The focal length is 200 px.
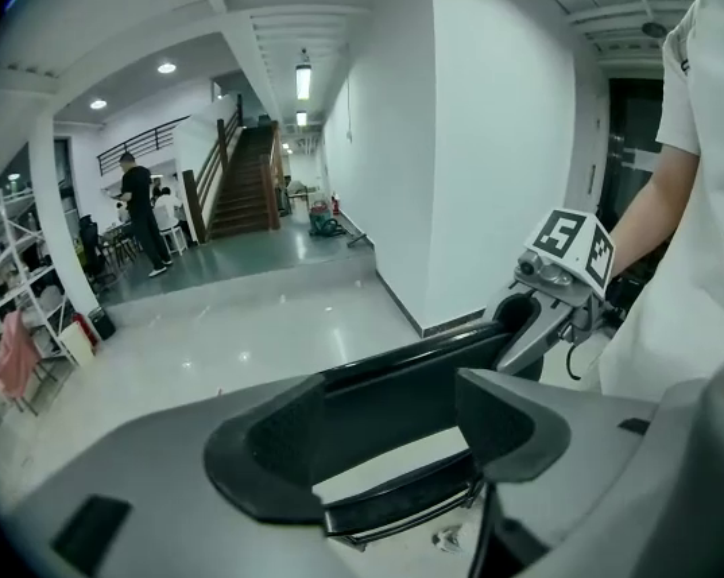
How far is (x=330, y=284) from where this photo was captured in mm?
2234

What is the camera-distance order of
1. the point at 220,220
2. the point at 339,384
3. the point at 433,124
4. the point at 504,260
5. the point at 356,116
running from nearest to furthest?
1. the point at 339,384
2. the point at 433,124
3. the point at 504,260
4. the point at 356,116
5. the point at 220,220

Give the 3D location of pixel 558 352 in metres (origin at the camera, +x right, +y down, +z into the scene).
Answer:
(1.427, 0.506, 1.065)

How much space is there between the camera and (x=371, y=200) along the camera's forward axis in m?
1.97

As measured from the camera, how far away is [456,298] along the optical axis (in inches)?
54.09

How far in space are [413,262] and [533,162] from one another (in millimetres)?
1142

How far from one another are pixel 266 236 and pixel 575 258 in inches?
142.35

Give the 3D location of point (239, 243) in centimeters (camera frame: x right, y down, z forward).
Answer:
(-196.0, -69.6, 299.3)

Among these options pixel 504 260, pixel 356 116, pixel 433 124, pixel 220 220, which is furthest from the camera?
pixel 220 220

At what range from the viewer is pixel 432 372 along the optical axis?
18.5 centimetres

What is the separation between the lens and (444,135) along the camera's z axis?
793 millimetres

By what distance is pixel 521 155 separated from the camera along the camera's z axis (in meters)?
0.91

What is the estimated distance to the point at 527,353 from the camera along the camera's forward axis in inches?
6.38

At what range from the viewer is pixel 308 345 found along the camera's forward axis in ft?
5.00

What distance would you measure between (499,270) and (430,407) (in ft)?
5.04

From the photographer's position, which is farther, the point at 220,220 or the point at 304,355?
the point at 220,220

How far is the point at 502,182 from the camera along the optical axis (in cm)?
98.8

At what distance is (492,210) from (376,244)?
1216 millimetres

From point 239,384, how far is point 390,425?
144.8 centimetres

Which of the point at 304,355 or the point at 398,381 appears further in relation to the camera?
the point at 304,355

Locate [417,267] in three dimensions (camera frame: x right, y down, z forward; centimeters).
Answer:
(37.2, -14.5, 132.9)

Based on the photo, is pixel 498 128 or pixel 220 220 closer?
pixel 498 128

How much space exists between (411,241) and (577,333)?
1236 mm
